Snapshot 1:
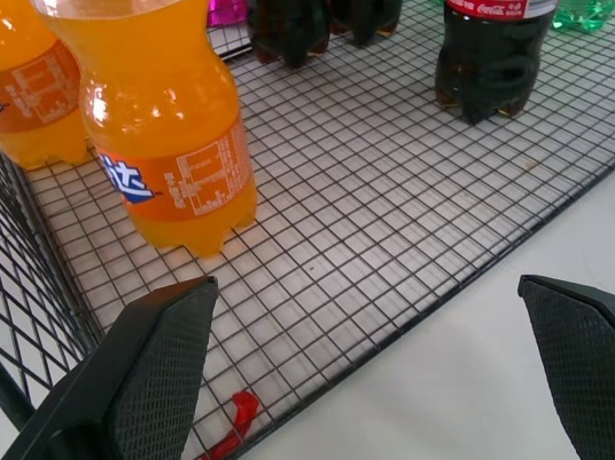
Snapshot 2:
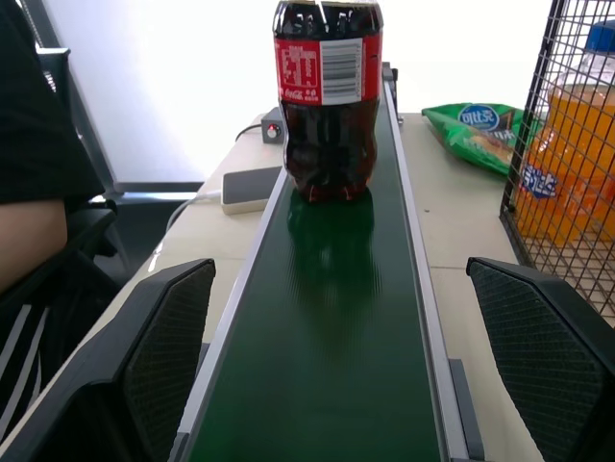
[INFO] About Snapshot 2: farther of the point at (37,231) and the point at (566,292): point at (37,231)
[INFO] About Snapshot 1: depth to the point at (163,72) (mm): 167
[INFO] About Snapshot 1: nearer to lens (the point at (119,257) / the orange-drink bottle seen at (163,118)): orange-drink bottle seen at (163,118)
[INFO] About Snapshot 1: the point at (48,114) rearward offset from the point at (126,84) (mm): 93
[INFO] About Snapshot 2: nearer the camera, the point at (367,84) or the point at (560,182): point at (367,84)
